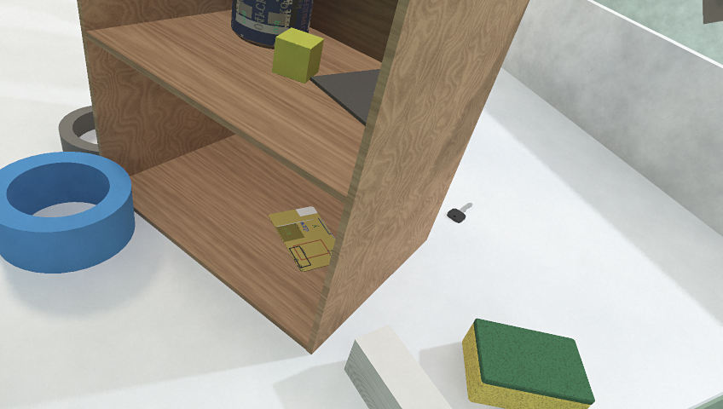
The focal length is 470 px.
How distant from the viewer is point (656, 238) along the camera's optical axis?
2.138ft

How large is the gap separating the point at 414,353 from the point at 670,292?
14.10 inches

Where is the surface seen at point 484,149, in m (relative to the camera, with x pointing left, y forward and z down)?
(-0.194, 0.740, -0.087)

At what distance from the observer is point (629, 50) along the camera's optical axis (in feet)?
2.612

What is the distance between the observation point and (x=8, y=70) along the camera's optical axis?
612mm

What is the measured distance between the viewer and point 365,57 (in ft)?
1.561

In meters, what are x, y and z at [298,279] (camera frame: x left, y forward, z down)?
(0.059, 0.442, 0.070)

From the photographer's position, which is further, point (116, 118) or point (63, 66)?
point (63, 66)

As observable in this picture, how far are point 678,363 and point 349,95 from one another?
42.5cm

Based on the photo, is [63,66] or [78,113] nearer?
[78,113]

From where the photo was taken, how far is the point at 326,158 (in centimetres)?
31.8

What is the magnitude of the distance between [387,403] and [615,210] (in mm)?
511

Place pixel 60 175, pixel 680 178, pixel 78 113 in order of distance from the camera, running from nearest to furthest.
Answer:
pixel 60 175
pixel 78 113
pixel 680 178

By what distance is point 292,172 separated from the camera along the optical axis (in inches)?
22.43

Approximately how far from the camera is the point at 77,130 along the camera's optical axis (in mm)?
531

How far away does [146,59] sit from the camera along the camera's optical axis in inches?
14.55

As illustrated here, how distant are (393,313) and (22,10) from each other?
0.770m

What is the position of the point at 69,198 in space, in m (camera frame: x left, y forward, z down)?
(0.284, 0.456, -0.006)

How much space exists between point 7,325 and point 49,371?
0.183 feet

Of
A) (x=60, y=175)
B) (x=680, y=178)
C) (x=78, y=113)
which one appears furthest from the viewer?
(x=680, y=178)

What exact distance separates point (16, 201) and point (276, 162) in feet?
0.865

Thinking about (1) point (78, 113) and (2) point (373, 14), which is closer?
(2) point (373, 14)

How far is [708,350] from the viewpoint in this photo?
501 mm
